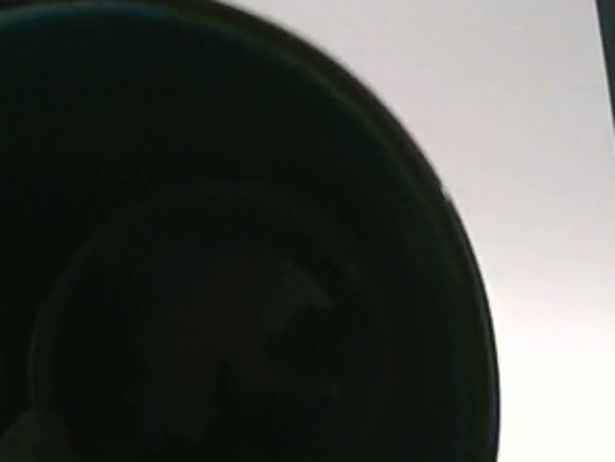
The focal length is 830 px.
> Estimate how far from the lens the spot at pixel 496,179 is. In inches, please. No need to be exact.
roughly 34 inches
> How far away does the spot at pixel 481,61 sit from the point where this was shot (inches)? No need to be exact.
roughly 34 inches
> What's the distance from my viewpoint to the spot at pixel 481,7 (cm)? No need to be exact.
roughly 87 centimetres
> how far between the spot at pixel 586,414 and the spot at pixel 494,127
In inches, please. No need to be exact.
roughly 12 inches
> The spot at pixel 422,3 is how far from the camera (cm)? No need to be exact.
roughly 84 centimetres
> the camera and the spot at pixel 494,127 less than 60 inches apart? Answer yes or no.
yes
